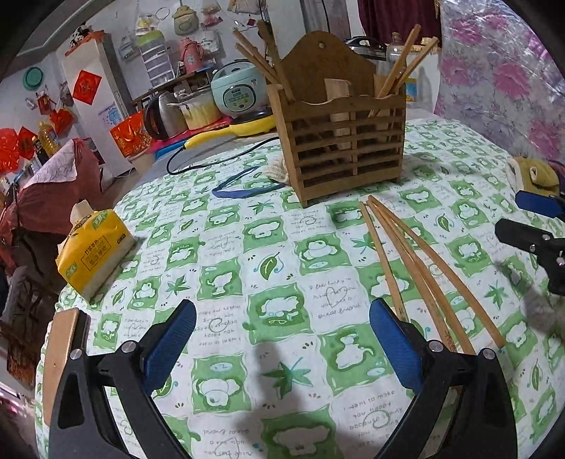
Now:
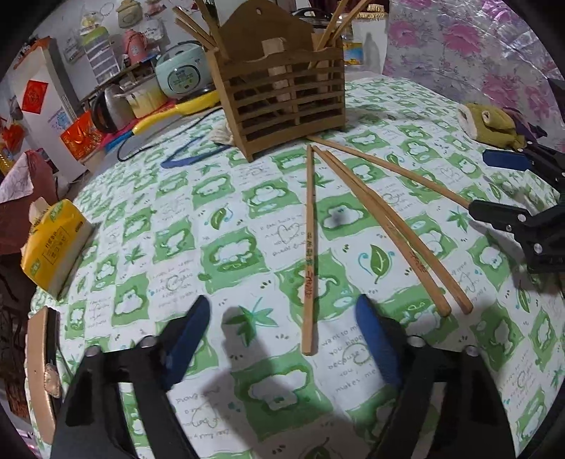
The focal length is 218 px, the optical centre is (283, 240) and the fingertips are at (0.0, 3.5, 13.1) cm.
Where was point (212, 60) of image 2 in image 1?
[274, 95]
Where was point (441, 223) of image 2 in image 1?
[478, 299]
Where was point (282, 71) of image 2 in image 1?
[345, 117]
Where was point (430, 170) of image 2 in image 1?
[477, 237]
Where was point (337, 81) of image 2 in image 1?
[397, 132]
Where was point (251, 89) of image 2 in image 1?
[313, 134]
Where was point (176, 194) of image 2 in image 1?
[226, 230]
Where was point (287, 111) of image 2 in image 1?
[346, 160]
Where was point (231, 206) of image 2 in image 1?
[283, 256]
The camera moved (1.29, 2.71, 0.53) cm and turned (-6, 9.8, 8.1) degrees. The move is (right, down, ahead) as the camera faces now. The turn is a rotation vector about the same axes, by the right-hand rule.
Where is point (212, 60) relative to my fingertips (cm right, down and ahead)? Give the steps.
Same point in image 1: (274, 95)
Lens distortion: too large to triangulate
Depth by eye: about 15.6 cm
Right of the camera: about -7.3 cm
Down from the camera: about -18.4 cm
From the fingertips = (right, down, depth) - fingertips = (-7.3, -18.4, 15.6) - (0.0, 3.5, 13.1) = (-7.3, -21.9, 2.5) cm
Between the fingers? no
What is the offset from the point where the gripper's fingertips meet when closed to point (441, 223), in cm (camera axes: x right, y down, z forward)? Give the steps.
Same point in image 1: (478, 299)
Lens distortion: too large to triangulate
Depth by eye: about 14.4 cm
Right of the camera: about 13.0 cm
Down from the camera: about -1.4 cm
From the fingertips = (right, down, depth) - fingertips = (13.0, -1.4, 14.4) - (0.0, 3.5, 13.1) = (13.0, -4.9, 1.3) cm
Between the fingers? no
